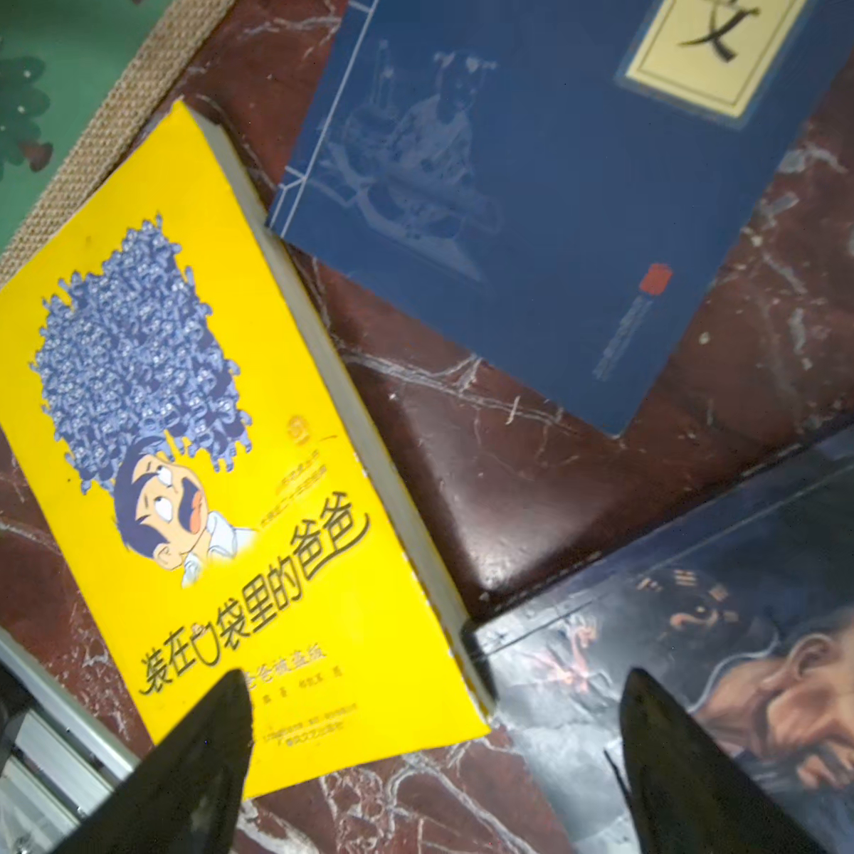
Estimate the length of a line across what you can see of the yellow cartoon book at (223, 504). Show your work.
Physical span ≈ 21.1 cm
Edge pixels: (77, 213), (354, 764)
Span in pixels = √((354 − 77)² + (764 − 213)²) = 617 px
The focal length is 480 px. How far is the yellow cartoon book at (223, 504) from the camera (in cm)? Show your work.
Depth = focal length × physical span / span in pixels = 480 × 21.1 / 617 = 16.4 cm
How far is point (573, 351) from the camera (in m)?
0.133
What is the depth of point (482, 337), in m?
0.142
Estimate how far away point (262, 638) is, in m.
0.177
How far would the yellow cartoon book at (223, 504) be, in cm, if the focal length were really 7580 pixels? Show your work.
Depth = focal length × physical span / span in pixels = 7580 × 21.1 / 617 = 259.2 cm
